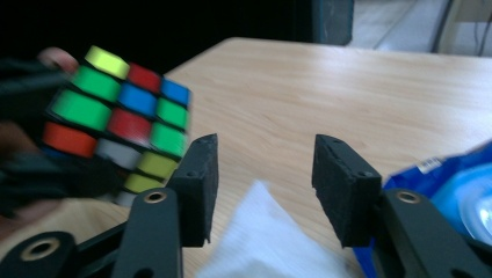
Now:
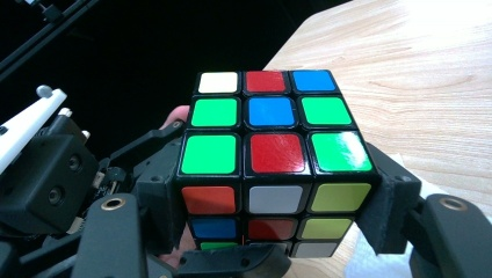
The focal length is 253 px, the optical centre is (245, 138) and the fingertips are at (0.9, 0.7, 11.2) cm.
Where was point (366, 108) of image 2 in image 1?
[253, 135]
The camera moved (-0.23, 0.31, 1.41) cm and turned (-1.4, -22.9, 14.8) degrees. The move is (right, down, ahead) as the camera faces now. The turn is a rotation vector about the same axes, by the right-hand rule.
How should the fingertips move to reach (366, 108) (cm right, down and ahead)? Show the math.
In image 1: (253, 135)
Lens distortion: small
Without the rotation = (253, 135) rotated by (1.4, 22.9, -14.8) degrees = (358, 112)
Parallax in x = 358 - 366 = -8 px, too small to triangulate
Estimated depth ≈ 28.1 cm
Right of the camera = (x - centre x) * depth / focal length = (366 - 245) * 28.1 / 253 = 13.4 cm
Down from the camera = (y - centre y) * depth / focal length = (108 - 138) * 28.1 / 253 = -3.3 cm
Offset = (right, down, depth) - fingertips = (13.4, -3.3, 28.1) - (0.9, 0.7, 11.2) = (12.5, -4.0, 16.9) cm
If I closed now, would that point be between the fingertips? no
